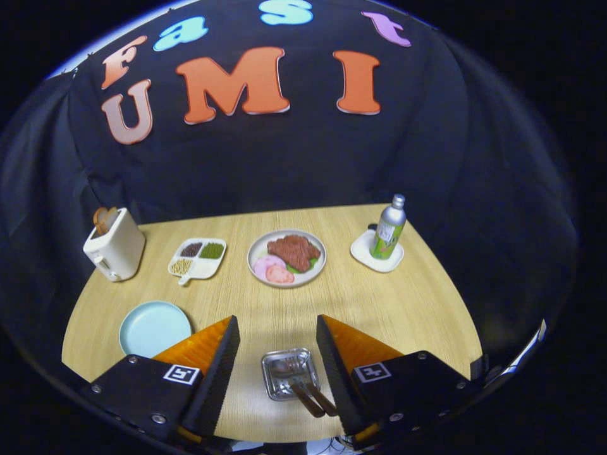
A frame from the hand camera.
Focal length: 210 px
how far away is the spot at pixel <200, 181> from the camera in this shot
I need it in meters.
Somewhere near 0.734 m.
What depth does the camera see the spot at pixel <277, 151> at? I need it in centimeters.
I'd estimate 67.3 cm.
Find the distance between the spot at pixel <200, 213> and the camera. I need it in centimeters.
About 84.6 cm from the camera.
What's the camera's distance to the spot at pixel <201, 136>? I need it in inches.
About 23.7 in from the camera.
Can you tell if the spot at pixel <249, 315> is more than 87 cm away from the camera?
no
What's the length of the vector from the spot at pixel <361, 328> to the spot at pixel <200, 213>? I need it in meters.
0.819 m or so.
